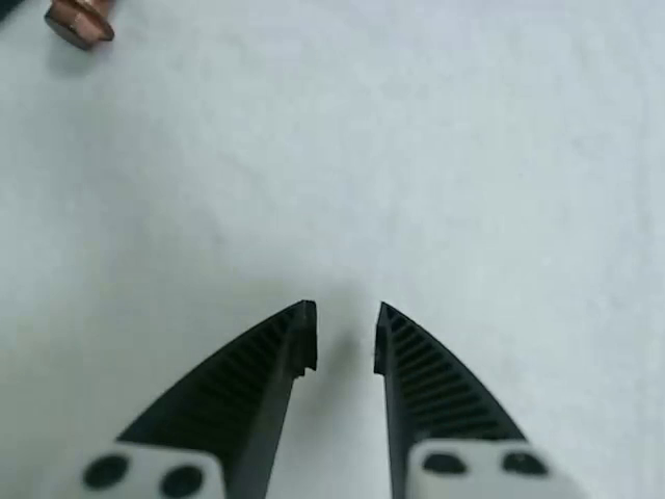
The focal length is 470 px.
What's the distance to the surface at column 98, row 253 from the camera position (millimeters)?
153 mm
At what distance from the camera does the surface at column 513, row 340 appear (millimeters)?
150 mm
what depth is the surface at column 481, row 325 at
(in millimeters)
150 mm
